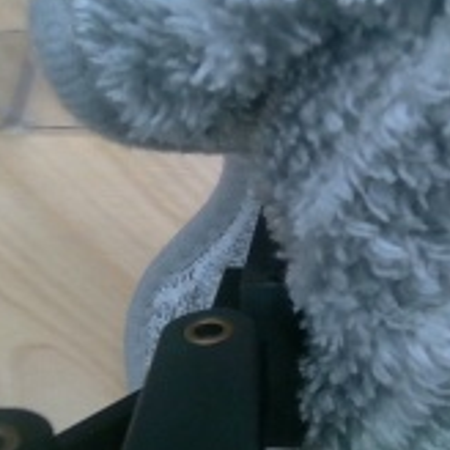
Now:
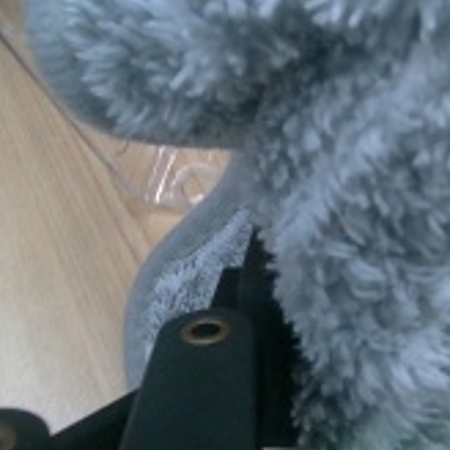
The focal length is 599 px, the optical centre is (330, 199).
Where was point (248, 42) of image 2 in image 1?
moved
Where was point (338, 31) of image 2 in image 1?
moved
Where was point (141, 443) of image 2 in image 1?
on the gripper
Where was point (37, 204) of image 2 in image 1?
out of view
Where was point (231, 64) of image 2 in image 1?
moved
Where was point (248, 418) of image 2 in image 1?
on the gripper
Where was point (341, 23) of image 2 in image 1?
moved
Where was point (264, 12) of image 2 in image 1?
moved
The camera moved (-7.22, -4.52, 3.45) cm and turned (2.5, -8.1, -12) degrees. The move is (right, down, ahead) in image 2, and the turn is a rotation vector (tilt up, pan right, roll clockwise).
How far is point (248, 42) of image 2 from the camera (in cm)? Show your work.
Match in image 1: it moved, so can't triangulate
Estimated depth ≈ 6.3 cm
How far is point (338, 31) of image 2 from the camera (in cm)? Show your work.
Match in image 1: it moved, so can't triangulate
Estimated depth ≈ 6.1 cm
